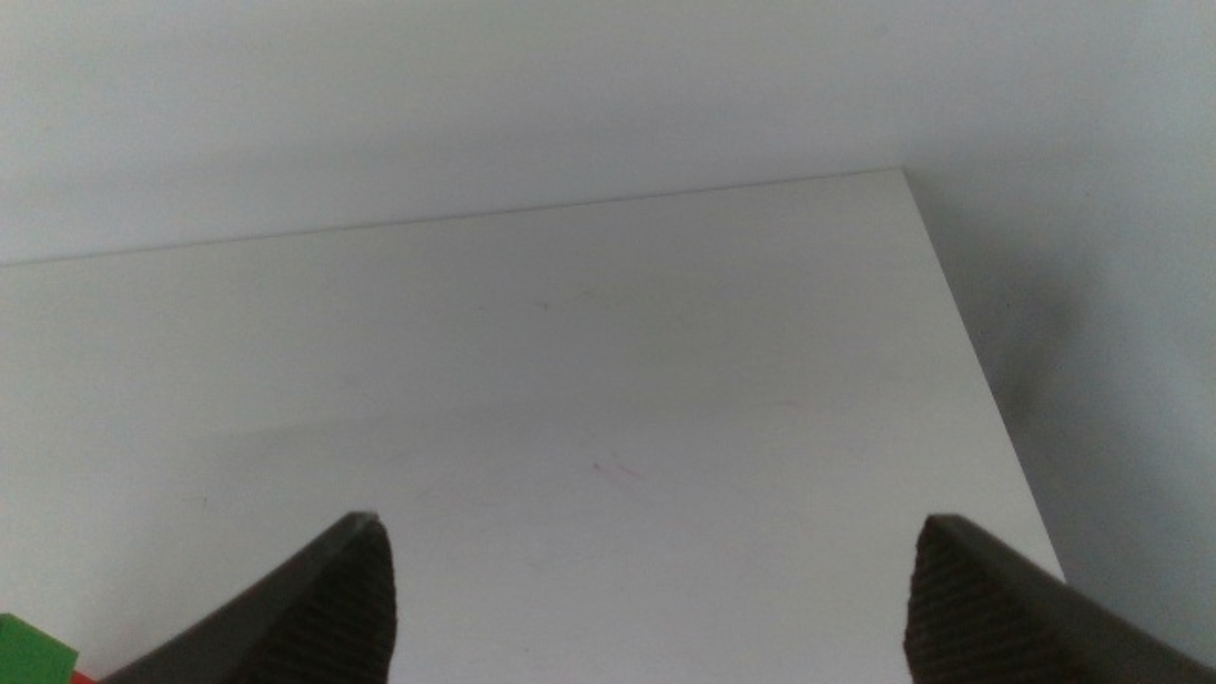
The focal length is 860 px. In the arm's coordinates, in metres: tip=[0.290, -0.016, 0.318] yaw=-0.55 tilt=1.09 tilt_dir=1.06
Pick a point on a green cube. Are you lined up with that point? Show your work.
Green cube: pixel (29, 652)
Going straight down, the gripper lands: below the picture
Error right in the picture ~ -0.263 m
Error up in the picture ~ 0.086 m
Picture right, in the arm's axes = (cos(yaw), sin(yaw)) = (cos(-0.55), sin(-0.55)) = (0.853, -0.523)
Picture up, in the arm's axes = (-sin(yaw), cos(yaw)) = (0.523, 0.853)
Move = error right * picture right + error up * picture up = -0.263 * (0.853, -0.523) + 0.086 * (0.523, 0.853) = (-0.179, 0.211) m
New position = tip + move = (0.290, -0.016) + (-0.179, 0.211) = (0.111, 0.195) m
Length of the move = sqrt((-0.179)**2 + 0.211**2) = 0.277 m
Lined up (within 0.02 m)? 0.277 >= 0.02, so no
